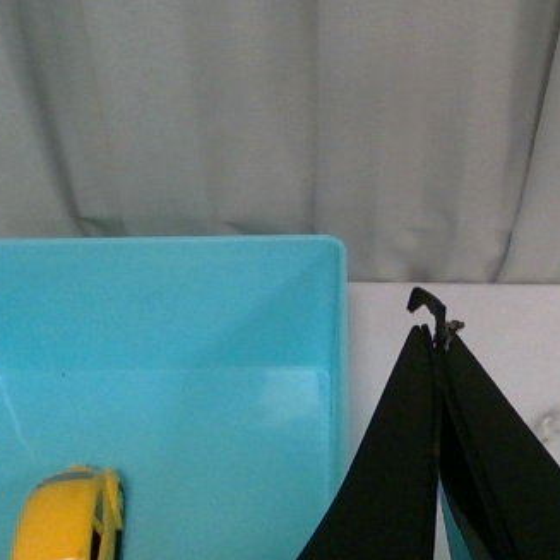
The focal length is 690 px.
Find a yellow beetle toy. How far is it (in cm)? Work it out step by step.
Position in the image: (65, 530)
Endpoints: (17, 526), (124, 526)
Apparent size = 124 - 17 = 107 px
Physical size ≈ 5.2 cm
Distance from the camera = focal length · physical size / apparent size = 690 · 5.2 / 107 = 33.5 cm
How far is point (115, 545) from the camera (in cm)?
33.7
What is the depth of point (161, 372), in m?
0.435
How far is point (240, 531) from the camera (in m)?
0.348
